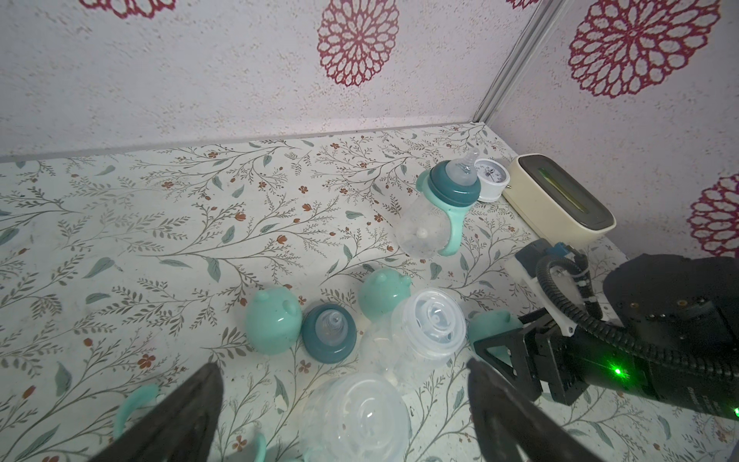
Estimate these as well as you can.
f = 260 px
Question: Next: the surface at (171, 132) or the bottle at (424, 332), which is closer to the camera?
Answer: The bottle at (424, 332)

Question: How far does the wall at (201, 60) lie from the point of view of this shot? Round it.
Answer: 41 centimetres

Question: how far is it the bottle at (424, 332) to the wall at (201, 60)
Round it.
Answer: 49 centimetres

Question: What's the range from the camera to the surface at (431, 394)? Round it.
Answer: 31 centimetres

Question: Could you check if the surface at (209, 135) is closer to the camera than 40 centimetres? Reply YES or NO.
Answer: NO

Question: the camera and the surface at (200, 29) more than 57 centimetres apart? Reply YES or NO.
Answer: NO

